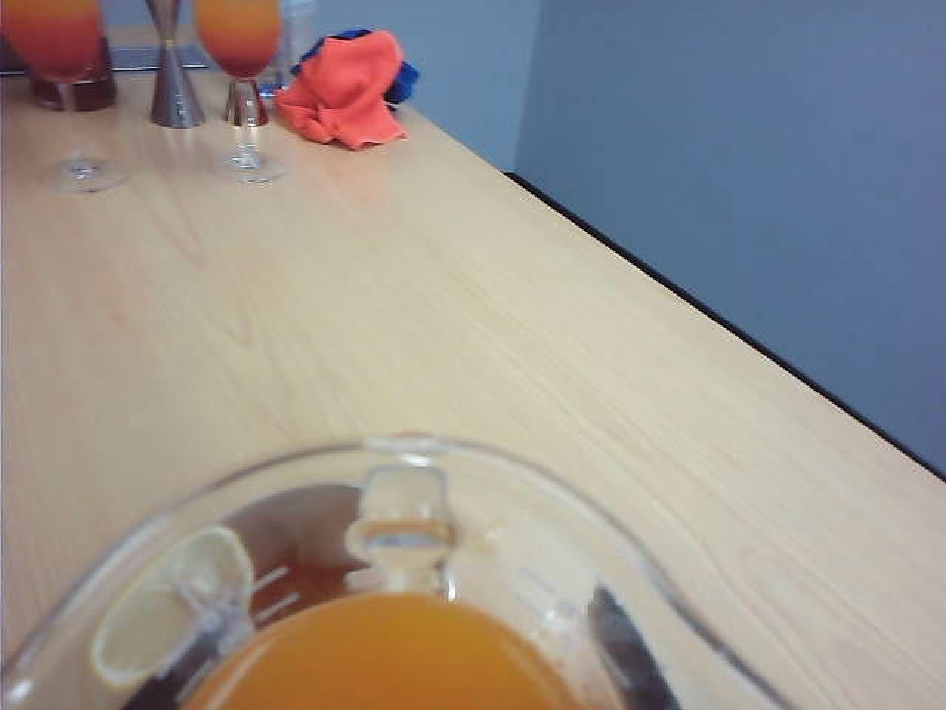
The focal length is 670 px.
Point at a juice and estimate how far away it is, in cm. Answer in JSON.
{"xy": [238, 30], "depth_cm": 60.5}
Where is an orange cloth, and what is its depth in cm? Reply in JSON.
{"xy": [333, 99], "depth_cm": 80.0}
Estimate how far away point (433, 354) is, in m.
0.512
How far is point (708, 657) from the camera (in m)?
0.346
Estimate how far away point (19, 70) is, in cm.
82.6
